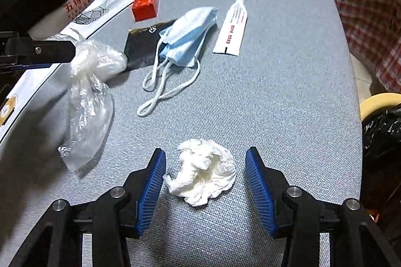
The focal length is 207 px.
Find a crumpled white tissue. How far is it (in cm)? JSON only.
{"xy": [203, 175], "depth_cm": 12.8}
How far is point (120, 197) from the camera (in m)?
0.07
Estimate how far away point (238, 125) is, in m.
0.16
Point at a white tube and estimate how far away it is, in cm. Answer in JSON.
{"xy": [232, 27], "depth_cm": 23.8}
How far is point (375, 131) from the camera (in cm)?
18.1
